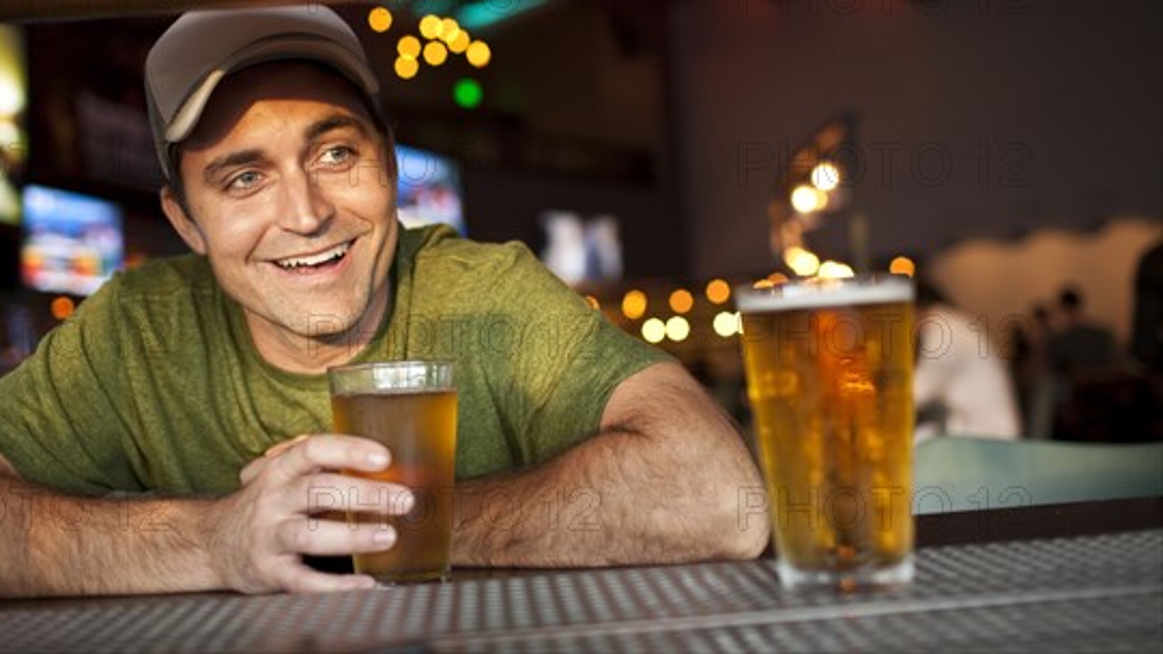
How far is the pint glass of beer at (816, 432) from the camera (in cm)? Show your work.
Opposite edges: (824, 280), (840, 585)
Physical span ≈ 16.1 cm
Apparent span = √((840 − 824)² + (585 − 280)²) = 305 px
Focal length ≈ 1480 px
Depth = focal length × physical span / apparent span = 1480 × 16.1 / 305 = 78.1 cm
